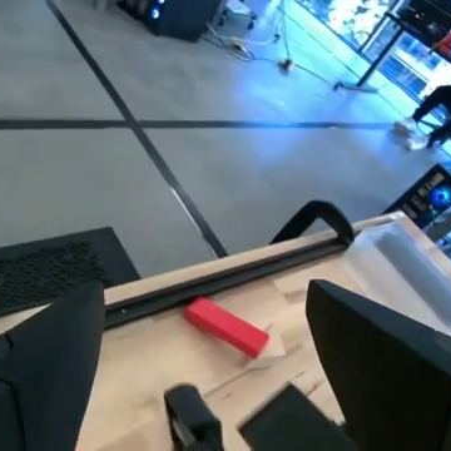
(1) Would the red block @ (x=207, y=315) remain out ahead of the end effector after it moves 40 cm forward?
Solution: No.
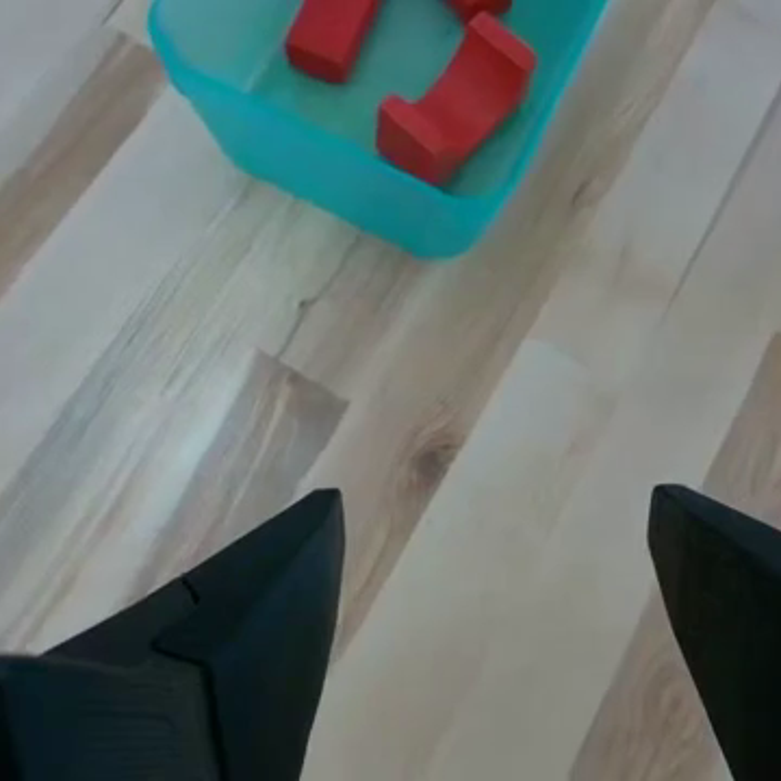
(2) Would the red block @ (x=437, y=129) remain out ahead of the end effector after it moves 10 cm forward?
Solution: Yes.
